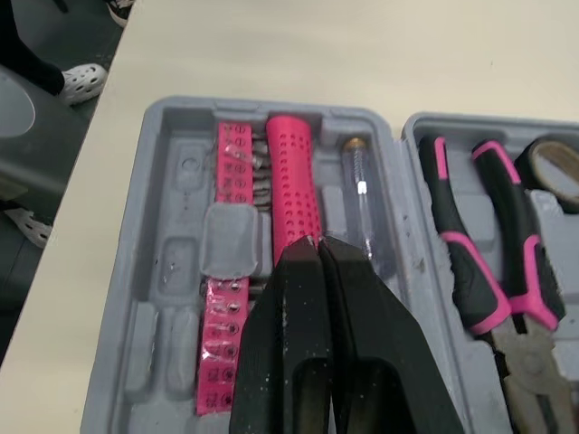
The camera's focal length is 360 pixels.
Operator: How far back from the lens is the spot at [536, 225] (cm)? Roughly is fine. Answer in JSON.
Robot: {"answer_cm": 16}
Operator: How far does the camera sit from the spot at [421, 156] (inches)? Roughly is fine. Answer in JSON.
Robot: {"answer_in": 7}
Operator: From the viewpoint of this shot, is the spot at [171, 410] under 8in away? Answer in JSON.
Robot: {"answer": true}
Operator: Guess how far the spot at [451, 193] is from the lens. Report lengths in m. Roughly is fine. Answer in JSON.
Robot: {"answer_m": 0.16}
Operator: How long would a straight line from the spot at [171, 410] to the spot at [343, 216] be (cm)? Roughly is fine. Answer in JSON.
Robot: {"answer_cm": 10}
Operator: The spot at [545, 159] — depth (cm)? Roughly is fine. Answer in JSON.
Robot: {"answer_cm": 19}
